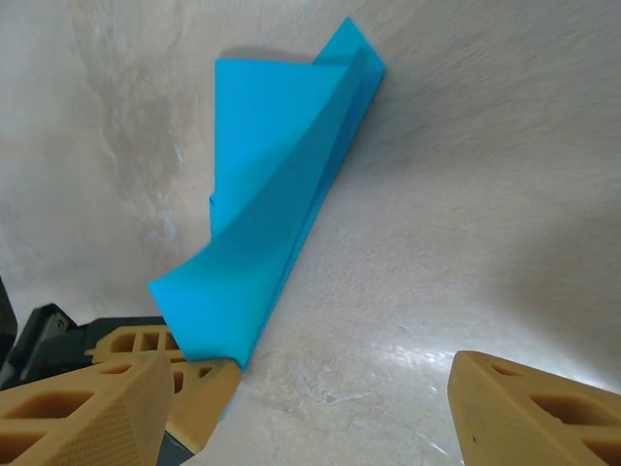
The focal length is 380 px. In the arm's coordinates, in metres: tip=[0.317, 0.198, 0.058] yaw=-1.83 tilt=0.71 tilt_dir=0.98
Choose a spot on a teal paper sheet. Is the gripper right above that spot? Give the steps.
Teal paper sheet: at (287, 116)
Where the gripper would land: (396, 306)
Offset right in the image ≈ -0.044 m
Offset up in the image ≈ 0.062 m
Image right, in the arm's axes = (cos(yaw), sin(yaw)) = (cos(-1.83), sin(-1.83)) = (-0.256, -0.967)
Image up, in the arm's axes = (-sin(yaw), cos(yaw)) = (0.967, -0.256)
Move = offset right × image right + offset up × image up = -0.044 × (-0.256, -0.967) + 0.062 × (0.967, -0.256) = (0.071, 0.027) m
Target = tip + move = (0.317, 0.198) + (0.071, 0.027) = (0.388, 0.225) m
Distance to move = √(0.071² + 0.027²) = 0.076 m
Lined up (within 0.02 m)? 0.076 ≥ 0.02, so no
